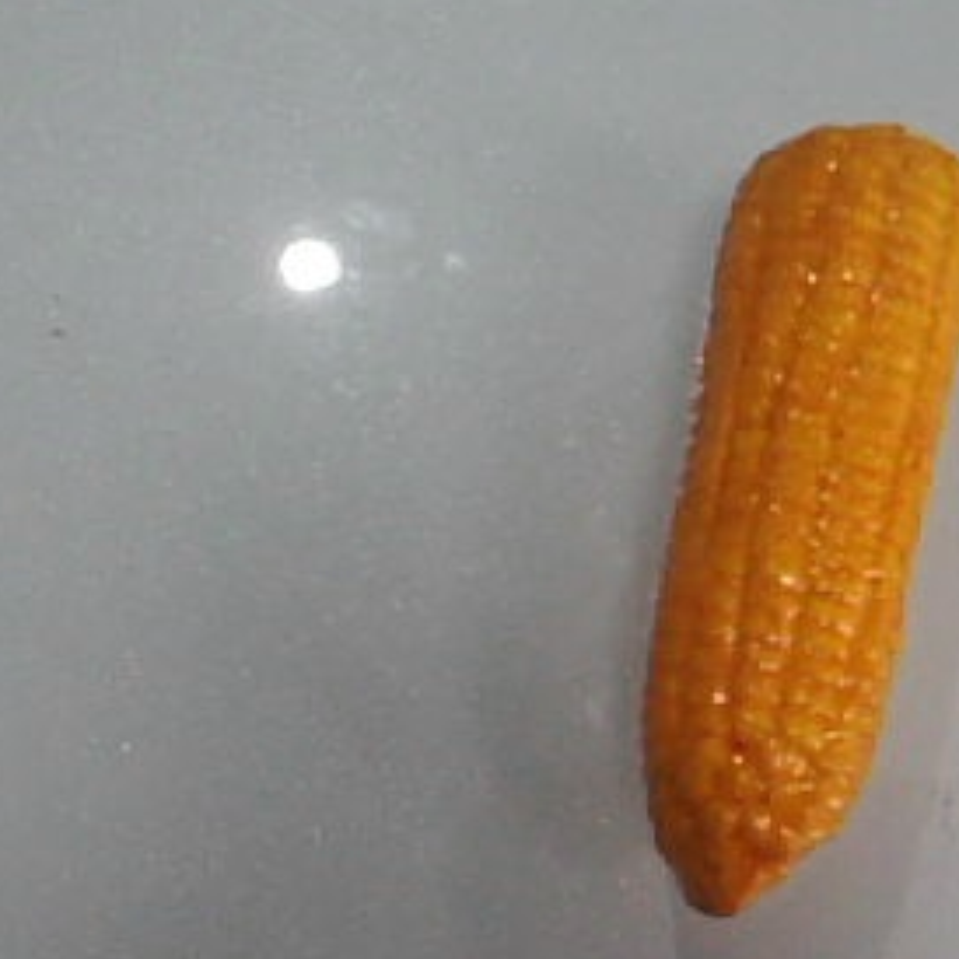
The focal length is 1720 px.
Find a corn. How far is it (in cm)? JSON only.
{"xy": [845, 264], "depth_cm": 27.9}
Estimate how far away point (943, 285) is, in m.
0.283
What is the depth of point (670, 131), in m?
0.341
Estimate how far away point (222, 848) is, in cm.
28.9
